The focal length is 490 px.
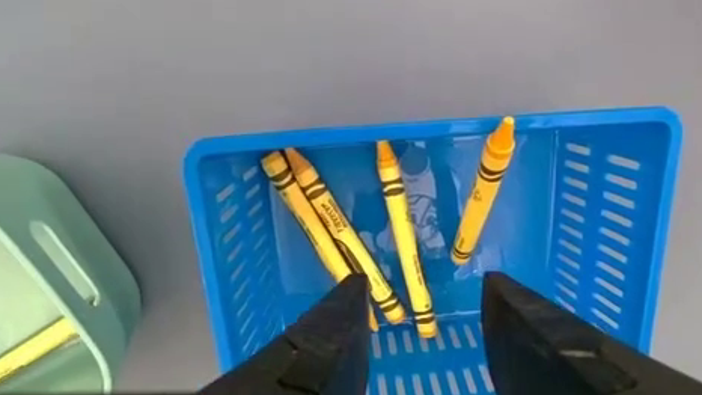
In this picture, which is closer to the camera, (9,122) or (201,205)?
(201,205)

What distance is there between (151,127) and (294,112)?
56 millimetres

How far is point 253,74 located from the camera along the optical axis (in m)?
0.19

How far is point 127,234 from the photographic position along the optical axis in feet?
0.68

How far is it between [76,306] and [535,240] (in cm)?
17.8

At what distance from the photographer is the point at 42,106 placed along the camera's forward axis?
7.56 inches

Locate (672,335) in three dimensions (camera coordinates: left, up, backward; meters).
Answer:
(-0.160, -0.068, -0.229)

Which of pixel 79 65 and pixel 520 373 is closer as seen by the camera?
pixel 520 373

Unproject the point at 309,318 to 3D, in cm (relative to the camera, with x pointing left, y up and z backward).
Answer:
(0.7, -2.0, -8.0)

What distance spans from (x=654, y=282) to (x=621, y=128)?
5.4 cm

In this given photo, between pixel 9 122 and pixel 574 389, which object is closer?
pixel 574 389

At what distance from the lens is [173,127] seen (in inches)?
7.71

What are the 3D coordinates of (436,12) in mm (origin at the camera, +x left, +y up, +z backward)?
(-33, 70, -187)

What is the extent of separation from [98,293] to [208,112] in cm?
7.7

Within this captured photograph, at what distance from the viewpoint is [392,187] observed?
0.19 metres

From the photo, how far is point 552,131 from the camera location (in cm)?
19.9

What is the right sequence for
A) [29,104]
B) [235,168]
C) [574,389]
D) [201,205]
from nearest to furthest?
[574,389], [201,205], [235,168], [29,104]

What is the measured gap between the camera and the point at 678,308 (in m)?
0.23

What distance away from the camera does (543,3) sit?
7.34 inches

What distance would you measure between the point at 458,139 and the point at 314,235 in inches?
2.79

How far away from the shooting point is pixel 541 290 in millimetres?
218

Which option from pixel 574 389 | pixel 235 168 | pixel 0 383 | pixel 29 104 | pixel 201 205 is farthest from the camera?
pixel 0 383

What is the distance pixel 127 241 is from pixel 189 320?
0.04m
